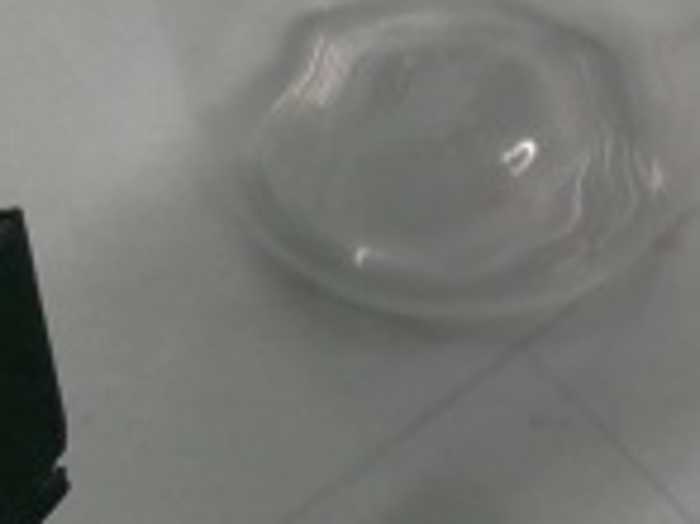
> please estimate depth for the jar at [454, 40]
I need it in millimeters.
198 mm
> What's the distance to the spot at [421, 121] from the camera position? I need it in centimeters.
18.8 cm
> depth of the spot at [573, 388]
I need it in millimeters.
157 mm
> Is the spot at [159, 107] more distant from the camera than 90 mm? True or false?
true
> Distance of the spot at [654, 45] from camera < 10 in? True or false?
true
